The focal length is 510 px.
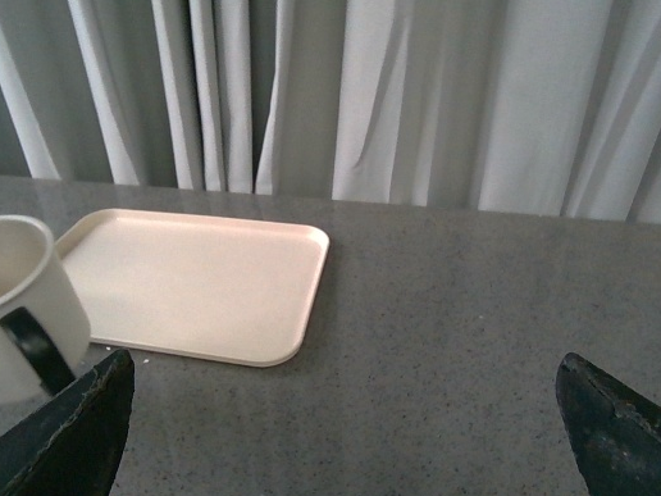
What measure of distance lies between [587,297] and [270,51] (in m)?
0.44

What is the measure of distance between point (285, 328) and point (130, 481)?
18.2 cm

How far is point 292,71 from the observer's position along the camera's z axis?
609 millimetres

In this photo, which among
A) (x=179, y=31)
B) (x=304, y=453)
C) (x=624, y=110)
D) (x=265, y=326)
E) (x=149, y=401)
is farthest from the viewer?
(x=179, y=31)

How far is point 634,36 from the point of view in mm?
521

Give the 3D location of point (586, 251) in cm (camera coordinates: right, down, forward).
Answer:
(29.2, 0.5, 59.7)

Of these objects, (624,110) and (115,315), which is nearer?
(115,315)

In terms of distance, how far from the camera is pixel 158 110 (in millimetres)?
689

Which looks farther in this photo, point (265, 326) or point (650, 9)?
point (650, 9)

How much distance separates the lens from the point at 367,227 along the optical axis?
632 millimetres

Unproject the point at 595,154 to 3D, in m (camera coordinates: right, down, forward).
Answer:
(0.301, -0.107, 0.596)

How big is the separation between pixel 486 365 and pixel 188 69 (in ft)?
1.59

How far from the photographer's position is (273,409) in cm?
38.9

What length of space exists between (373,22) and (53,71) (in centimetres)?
45.0

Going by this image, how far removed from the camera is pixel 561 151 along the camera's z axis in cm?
59.9

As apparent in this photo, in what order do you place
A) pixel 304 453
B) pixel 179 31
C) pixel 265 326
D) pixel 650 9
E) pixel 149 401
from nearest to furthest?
1. pixel 304 453
2. pixel 149 401
3. pixel 265 326
4. pixel 650 9
5. pixel 179 31

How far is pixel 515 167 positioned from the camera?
0.63m

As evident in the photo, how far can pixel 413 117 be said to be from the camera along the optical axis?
0.61 meters

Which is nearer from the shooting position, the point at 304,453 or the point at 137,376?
the point at 304,453

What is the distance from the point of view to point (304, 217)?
65.1cm

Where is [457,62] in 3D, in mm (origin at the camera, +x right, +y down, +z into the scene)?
(143, -209, 580)

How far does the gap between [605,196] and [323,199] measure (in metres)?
0.35

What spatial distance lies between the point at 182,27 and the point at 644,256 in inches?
23.51
